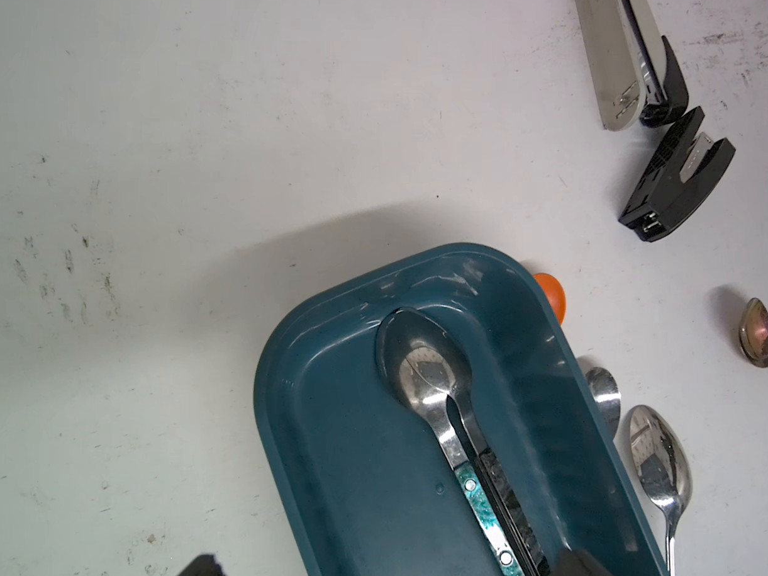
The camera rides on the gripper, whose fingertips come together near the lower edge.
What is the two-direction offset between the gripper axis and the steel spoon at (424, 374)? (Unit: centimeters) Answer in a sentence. Shift 1.8 cm right and 5.1 cm down.
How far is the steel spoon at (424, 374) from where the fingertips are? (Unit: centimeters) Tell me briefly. 16.9 cm away.
